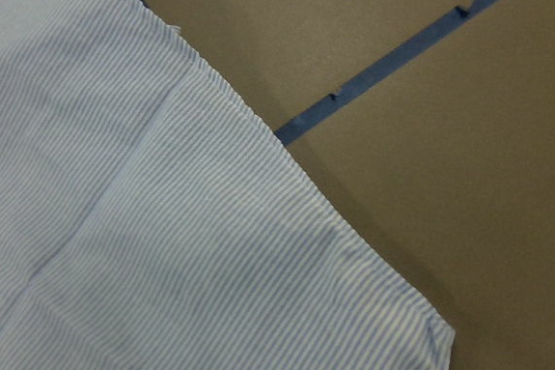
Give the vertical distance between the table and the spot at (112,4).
1.1 in
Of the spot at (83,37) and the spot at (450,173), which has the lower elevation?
the spot at (450,173)
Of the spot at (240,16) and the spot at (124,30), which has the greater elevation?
the spot at (124,30)
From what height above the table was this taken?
7.2 in
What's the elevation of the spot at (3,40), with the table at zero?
0.9 in
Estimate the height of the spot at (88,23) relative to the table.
1.0 in
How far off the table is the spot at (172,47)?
0.6 in
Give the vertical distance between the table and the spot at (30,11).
1.0 in
